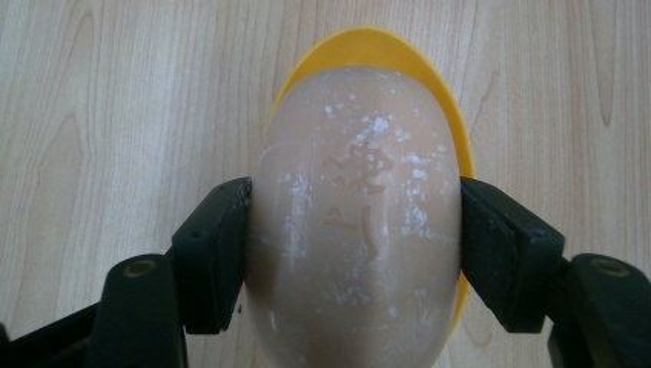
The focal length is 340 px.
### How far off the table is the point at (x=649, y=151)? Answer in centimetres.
around 0.0 centimeters

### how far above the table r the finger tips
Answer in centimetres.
around 5.8 centimeters

